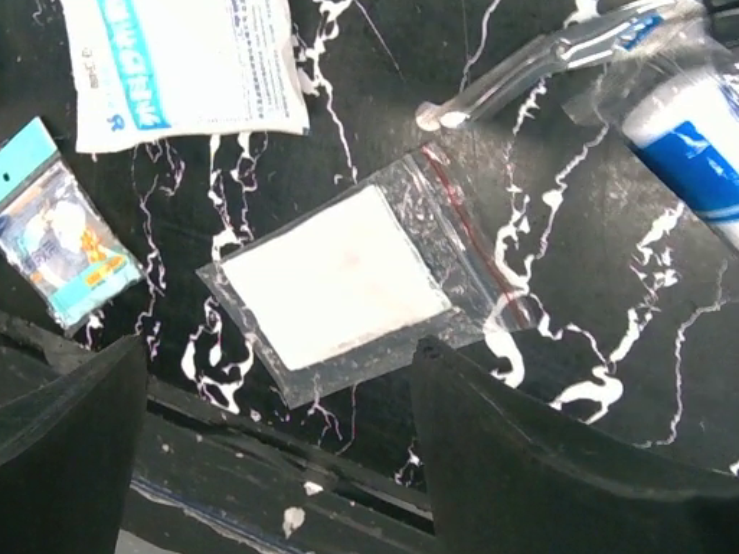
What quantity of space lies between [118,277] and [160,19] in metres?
0.136

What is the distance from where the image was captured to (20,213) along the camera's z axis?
0.312 metres

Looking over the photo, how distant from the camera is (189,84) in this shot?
24.7 cm

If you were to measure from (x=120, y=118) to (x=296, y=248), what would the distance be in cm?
9.7

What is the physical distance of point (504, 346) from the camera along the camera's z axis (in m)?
0.290

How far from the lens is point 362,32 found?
9.54 inches

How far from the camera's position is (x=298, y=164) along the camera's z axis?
0.897ft

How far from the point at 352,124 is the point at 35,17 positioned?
0.159m

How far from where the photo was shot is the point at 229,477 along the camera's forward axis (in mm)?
382

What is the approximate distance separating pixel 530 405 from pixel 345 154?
0.595ft

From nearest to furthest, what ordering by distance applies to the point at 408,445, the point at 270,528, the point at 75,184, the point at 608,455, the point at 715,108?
1. the point at 608,455
2. the point at 715,108
3. the point at 75,184
4. the point at 408,445
5. the point at 270,528

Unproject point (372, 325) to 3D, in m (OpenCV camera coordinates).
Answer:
(0.000, 0.023, 0.299)

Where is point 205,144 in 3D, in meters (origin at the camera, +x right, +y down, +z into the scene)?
(-0.076, -0.061, 0.280)

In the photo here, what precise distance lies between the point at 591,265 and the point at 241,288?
0.157 meters

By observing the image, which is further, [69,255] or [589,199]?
[69,255]

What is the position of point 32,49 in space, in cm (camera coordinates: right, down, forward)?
(-16.2, -11.0, 27.8)

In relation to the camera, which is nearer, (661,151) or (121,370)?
(121,370)

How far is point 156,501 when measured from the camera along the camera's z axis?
1.311 ft

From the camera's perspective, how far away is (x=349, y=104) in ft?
0.841

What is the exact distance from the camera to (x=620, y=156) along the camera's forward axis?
9.56 inches

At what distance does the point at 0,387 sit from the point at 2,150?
0.613 feet

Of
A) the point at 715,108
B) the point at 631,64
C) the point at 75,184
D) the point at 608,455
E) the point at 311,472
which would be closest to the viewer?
the point at 608,455

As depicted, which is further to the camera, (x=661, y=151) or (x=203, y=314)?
(x=203, y=314)
